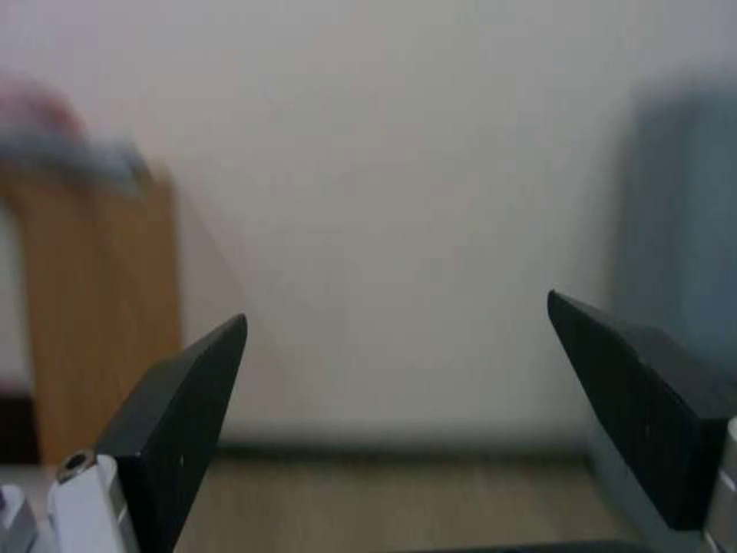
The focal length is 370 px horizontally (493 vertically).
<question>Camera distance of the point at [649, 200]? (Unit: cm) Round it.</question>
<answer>around 65 cm</answer>
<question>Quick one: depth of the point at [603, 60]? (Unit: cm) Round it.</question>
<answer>around 68 cm</answer>
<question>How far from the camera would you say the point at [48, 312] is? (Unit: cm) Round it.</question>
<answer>around 39 cm</answer>
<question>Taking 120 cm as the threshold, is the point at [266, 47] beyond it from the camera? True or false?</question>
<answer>false</answer>
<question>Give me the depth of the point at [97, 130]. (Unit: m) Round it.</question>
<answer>around 0.65 m</answer>
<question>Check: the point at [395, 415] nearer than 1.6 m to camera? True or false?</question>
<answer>true</answer>
